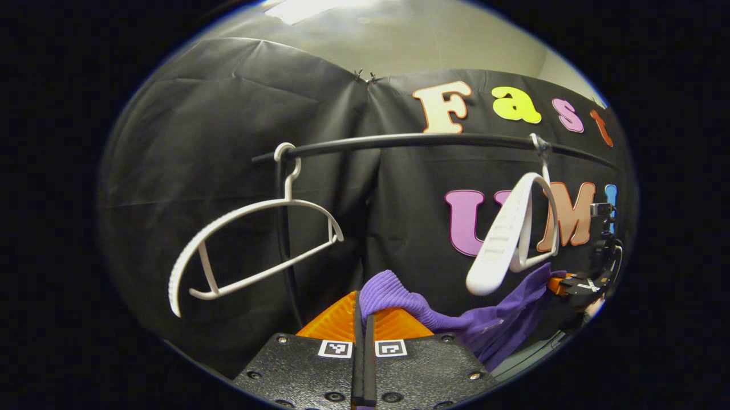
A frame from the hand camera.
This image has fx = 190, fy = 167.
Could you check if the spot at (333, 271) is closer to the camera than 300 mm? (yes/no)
No.
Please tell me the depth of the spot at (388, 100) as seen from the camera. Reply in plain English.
From the lens, the spot at (388, 100) is about 755 mm away.
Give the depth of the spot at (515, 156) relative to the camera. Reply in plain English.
The camera's distance to the spot at (515, 156) comes out to 456 mm.
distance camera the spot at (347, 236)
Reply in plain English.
From the viewpoint of this photo, the spot at (347, 236) is 650 mm away.
